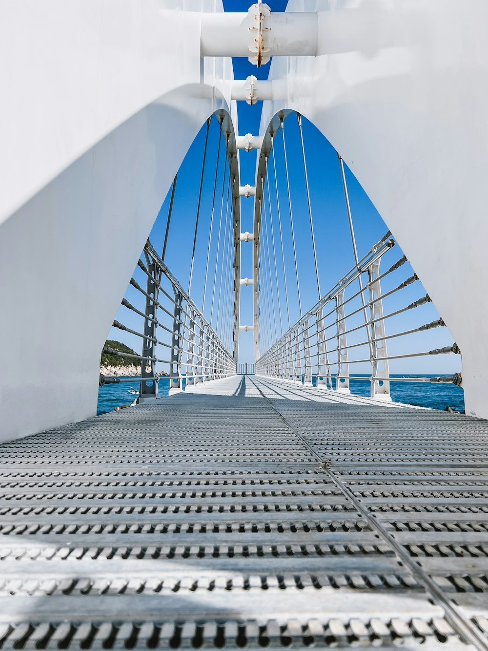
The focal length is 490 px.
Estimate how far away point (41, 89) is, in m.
2.40
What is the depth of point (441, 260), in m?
3.07
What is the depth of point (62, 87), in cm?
251.6
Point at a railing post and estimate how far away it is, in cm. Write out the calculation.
Pixel: (150, 333)
Opposite edges: (146, 251), (146, 400)
Apparent span = 400 − 251 = 149 px
Real span ≈ 112.2 cm
Distance = focal length × real span ÷ apparent span = 490 × 112.2 ÷ 149 = 369.0 cm
